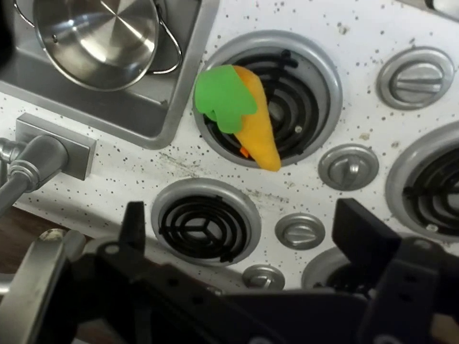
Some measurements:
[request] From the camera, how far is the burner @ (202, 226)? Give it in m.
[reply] Around 0.422 metres
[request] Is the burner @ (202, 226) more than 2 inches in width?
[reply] Yes
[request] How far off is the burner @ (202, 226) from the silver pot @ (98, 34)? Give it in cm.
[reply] Around 24.2 centimetres
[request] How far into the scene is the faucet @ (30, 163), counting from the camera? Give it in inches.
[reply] Around 14.2 inches
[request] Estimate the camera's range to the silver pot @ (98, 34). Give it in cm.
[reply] Around 35.6 centimetres
